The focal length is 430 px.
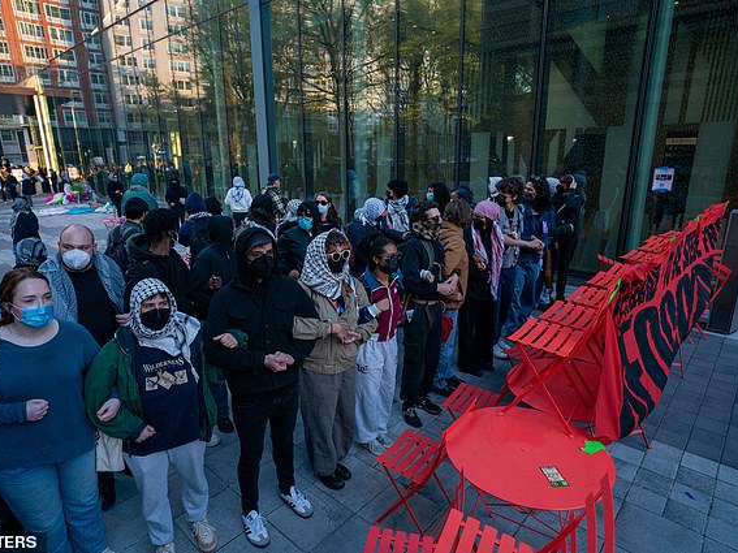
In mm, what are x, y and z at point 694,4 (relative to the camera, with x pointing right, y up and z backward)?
(5273, 4417, -7279)

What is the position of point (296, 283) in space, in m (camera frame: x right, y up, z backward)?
(-0.48, -0.04, -2.83)

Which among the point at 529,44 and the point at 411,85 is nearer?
the point at 529,44

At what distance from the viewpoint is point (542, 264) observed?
609 centimetres

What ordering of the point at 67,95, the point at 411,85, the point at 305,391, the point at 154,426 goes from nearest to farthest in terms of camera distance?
the point at 154,426
the point at 305,391
the point at 411,85
the point at 67,95

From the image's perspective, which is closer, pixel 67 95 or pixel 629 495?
pixel 629 495

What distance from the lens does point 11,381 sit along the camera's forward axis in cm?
205

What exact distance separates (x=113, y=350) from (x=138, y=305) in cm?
30

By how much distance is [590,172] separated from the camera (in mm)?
8350

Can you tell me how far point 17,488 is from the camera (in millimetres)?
2152

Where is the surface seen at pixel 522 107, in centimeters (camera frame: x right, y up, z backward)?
(302, 333, -869)

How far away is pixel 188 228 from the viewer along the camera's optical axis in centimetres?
505

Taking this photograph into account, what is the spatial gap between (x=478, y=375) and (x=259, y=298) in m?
3.28

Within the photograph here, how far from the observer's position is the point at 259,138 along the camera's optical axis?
541 inches

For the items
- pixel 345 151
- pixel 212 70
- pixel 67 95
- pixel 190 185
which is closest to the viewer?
pixel 345 151

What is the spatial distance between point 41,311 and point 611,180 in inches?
346

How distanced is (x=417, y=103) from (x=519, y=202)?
18.1 ft

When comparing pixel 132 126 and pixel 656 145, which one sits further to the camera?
pixel 132 126

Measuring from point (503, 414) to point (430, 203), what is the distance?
6.58 ft

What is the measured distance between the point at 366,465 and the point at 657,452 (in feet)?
8.10

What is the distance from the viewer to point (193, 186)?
17930 millimetres

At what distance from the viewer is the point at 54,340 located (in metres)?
2.20

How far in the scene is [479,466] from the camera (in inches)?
92.1
